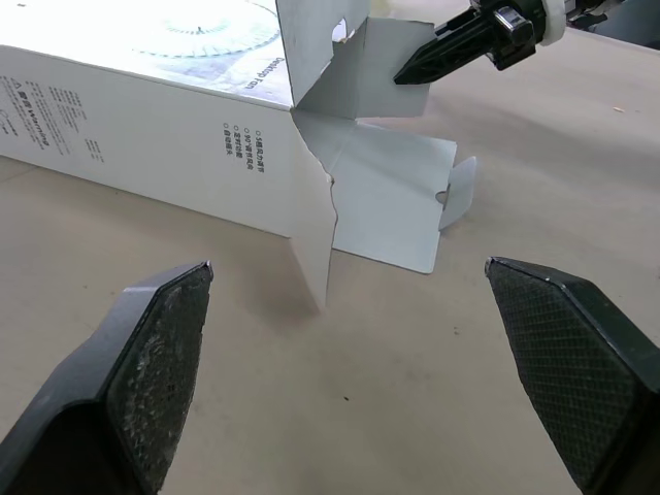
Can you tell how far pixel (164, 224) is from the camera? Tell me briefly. The z-distance from the camera to pixel (164, 224) is 0.242 m.
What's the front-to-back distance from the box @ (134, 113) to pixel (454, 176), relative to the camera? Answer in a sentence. The depth offset of pixel (454, 176) relative to the box @ (134, 113) is 0.090 m.
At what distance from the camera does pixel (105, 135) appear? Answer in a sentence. Seen from the camera, pixel (105, 135) lies at a depth of 0.227 m.
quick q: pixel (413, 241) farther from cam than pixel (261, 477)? yes
